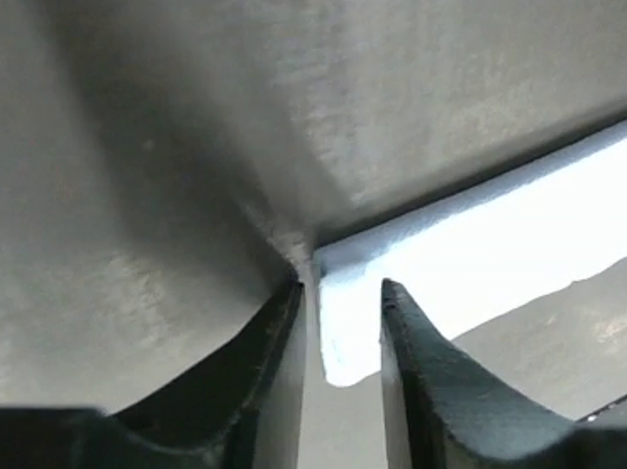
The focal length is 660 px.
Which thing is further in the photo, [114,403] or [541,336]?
[541,336]

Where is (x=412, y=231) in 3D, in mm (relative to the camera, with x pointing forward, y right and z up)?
(149, 22, 1)

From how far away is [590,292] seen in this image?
22.7 centimetres

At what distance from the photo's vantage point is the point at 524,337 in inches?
9.07

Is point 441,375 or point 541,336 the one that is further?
point 541,336

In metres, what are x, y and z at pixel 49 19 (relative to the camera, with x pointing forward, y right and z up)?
(0.085, -0.034, 0.028)

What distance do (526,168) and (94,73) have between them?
0.102m

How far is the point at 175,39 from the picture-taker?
0.310ft

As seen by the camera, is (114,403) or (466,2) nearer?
(466,2)

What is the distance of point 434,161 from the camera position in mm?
139

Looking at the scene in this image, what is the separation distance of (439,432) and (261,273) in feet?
0.252

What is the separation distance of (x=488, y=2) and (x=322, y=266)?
6.4cm

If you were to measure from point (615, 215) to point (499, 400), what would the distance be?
0.126 metres

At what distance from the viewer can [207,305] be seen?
141 mm

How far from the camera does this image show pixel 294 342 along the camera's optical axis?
0.437ft

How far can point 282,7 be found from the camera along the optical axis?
98mm

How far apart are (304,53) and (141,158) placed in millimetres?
31

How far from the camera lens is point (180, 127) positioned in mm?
106

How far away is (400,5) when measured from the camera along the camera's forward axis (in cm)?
10.7

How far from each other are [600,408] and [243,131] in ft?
0.984

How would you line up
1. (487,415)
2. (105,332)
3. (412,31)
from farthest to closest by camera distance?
(105,332), (412,31), (487,415)

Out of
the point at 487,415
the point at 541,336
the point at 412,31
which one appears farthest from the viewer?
the point at 541,336

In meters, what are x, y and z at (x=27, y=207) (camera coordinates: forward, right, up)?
(0.104, -0.045, 0.004)
